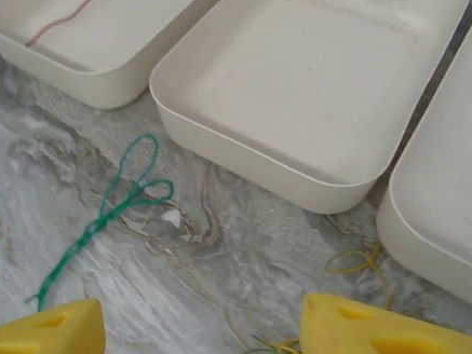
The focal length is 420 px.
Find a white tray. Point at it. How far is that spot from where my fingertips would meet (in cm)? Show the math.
Where the fingertips would meet: pixel (201, 316), depth ≈ 9.3 cm
White tray: pixel (295, 85), depth ≈ 52.3 cm
Forward = object depth − fingertip depth = 52.3 − 9.3 = 43.0 cm
Right of the fingertips ≈ 12.1 cm
Down from the fingertips ≈ -12.4 cm
Distance = √(forward² + right² + down²) = √(43.0² + 12.1² + (-12.4)²) = 46.4 cm
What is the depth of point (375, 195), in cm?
43.3
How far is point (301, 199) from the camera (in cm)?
40.5
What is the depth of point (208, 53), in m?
0.533
